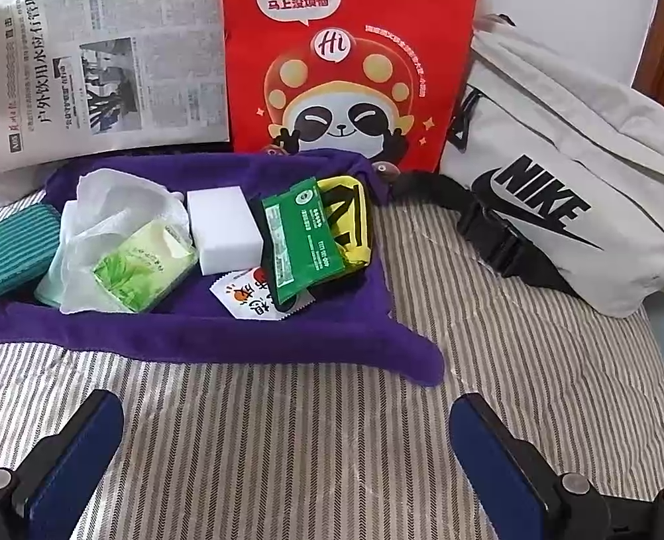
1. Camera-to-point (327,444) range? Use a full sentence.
The distance between the lens and point (327,444) is 25.5 cm.
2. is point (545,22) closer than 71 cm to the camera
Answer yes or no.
Yes
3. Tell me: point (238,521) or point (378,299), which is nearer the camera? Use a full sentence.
Between point (238,521) and point (378,299), the lens is nearest to point (238,521).
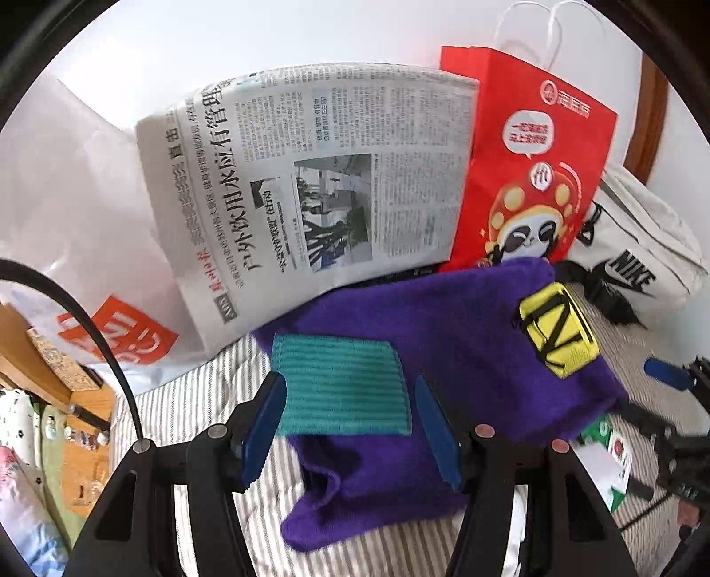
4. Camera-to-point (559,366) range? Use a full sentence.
The distance between the lens and point (559,366) is 22.7 cm.
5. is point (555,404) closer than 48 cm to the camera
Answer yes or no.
Yes
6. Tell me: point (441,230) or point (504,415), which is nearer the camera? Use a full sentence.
Between point (441,230) and point (504,415), the lens is nearest to point (504,415).
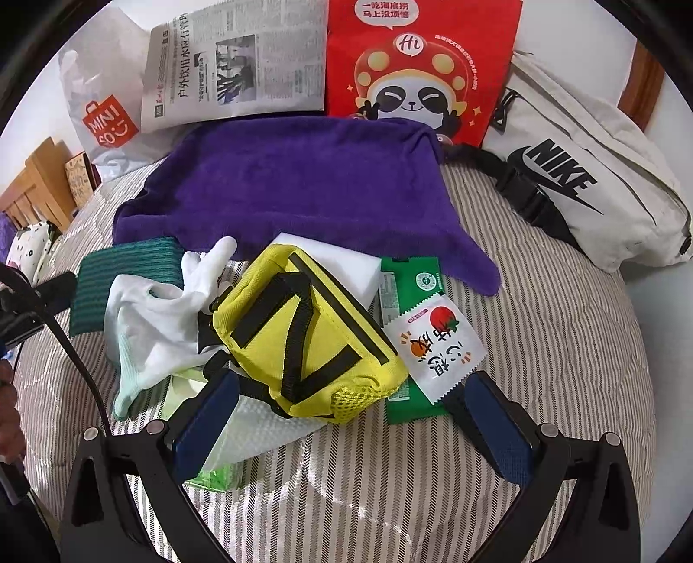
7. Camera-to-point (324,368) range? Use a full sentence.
The distance between the lens and point (324,368) is 13.7 cm.
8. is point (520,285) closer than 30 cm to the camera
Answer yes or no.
Yes
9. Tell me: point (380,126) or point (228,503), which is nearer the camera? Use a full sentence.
Between point (380,126) and point (228,503), the lens is nearest to point (228,503).
